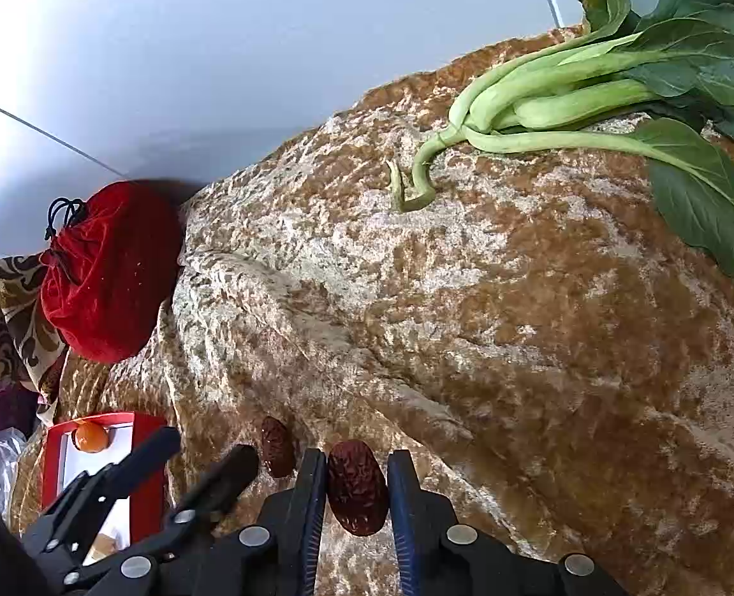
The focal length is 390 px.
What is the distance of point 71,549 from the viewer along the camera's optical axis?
11.9 cm

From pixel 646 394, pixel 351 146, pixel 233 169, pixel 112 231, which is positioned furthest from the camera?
pixel 233 169

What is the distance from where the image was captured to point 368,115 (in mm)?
253

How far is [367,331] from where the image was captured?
0.613 ft

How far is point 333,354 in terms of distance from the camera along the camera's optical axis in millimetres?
178

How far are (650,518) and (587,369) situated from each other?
2.42 inches

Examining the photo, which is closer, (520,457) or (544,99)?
(520,457)

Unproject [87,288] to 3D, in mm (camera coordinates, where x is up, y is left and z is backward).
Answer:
(16, 223, -260)

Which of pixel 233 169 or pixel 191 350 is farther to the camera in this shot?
pixel 233 169

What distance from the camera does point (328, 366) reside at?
177 millimetres

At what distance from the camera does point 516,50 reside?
0.643 ft

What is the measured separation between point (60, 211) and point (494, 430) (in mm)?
394

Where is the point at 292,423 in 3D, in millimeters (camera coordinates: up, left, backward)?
(-66, 39, -197)

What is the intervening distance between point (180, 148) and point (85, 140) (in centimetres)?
10.0

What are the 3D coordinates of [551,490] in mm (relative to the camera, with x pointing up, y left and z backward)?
(-67, -69, -120)

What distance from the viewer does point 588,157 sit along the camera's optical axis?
0.16 m

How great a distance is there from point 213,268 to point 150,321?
0.10 metres

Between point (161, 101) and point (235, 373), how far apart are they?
0.22 meters

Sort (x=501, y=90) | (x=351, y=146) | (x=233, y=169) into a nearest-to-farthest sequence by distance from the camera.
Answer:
1. (x=501, y=90)
2. (x=351, y=146)
3. (x=233, y=169)

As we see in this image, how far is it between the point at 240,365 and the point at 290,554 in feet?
0.57

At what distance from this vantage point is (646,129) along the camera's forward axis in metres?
0.12

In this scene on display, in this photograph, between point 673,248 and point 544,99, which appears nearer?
point 673,248

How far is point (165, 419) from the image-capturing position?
0.853 ft
